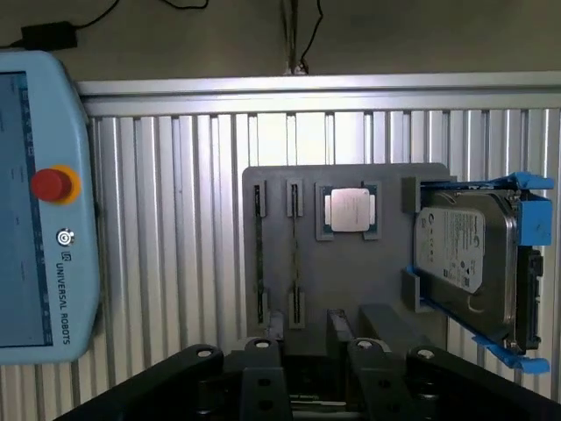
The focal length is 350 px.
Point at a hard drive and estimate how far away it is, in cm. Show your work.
Location: (460, 254)
Opposite edges: (478, 189), (478, 333)
Size in the image = 333 − 189 = 144 px
Physical size ≈ 10.0 cm
Distance from the camera = focal length × physical size ÷ size in the image = 350 × 10.0 ÷ 144 = 24.3 cm
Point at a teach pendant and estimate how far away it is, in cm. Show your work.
Location: (35, 220)
Opposite edges: (50, 53), (50, 362)
Size in the image = 362 − 53 = 309 px
Physical size ≈ 29.5 cm
Distance from the camera = focal length × physical size ÷ size in the image = 350 × 29.5 ÷ 309 = 33.4 cm
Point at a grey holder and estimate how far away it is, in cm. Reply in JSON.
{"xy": [351, 281], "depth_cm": 35.4}
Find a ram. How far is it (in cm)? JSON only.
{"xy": [260, 254], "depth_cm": 35.4}
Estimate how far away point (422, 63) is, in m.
1.180
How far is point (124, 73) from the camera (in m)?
1.212
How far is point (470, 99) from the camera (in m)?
0.352
